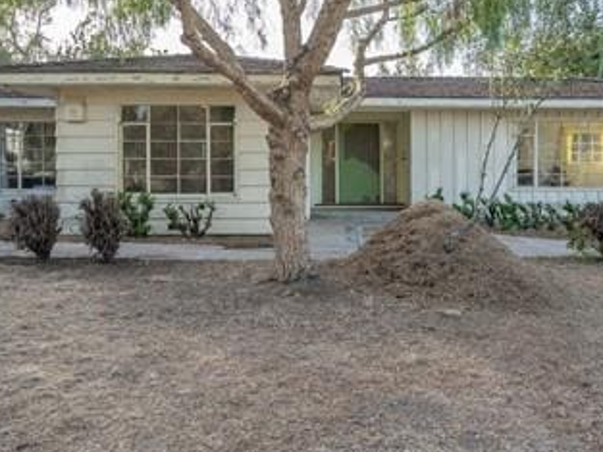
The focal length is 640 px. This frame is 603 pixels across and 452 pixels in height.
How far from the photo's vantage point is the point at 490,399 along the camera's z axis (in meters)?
3.92

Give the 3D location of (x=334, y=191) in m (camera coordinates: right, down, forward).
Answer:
(0.93, -0.97, 17.54)

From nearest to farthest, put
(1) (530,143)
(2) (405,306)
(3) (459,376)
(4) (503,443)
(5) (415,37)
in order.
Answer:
1. (4) (503,443)
2. (3) (459,376)
3. (2) (405,306)
4. (5) (415,37)
5. (1) (530,143)

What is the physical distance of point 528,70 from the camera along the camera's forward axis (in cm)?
758

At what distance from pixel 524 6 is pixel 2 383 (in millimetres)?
5719

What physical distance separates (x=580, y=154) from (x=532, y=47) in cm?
728

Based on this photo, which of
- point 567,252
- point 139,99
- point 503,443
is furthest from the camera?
point 139,99

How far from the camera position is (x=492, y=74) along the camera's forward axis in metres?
7.89

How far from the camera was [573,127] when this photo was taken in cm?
1349

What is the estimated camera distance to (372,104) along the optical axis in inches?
518

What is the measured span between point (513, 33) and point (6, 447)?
5.78 metres

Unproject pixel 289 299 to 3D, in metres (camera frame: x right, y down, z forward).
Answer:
(-0.09, 0.71, 6.51)

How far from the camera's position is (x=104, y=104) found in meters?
11.2

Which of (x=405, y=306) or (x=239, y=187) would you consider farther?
(x=239, y=187)

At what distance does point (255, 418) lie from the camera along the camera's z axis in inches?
147

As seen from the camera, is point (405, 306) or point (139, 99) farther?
point (139, 99)

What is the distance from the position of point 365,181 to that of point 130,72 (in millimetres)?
8538

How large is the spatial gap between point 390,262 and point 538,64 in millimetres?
3073

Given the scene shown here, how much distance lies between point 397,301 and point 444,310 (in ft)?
1.74

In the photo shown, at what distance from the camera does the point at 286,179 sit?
694 cm

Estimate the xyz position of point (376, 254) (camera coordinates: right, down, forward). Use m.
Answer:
(0.86, 0.32, 7.24)

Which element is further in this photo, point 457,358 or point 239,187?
point 239,187

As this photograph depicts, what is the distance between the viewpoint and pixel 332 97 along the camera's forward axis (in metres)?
11.5
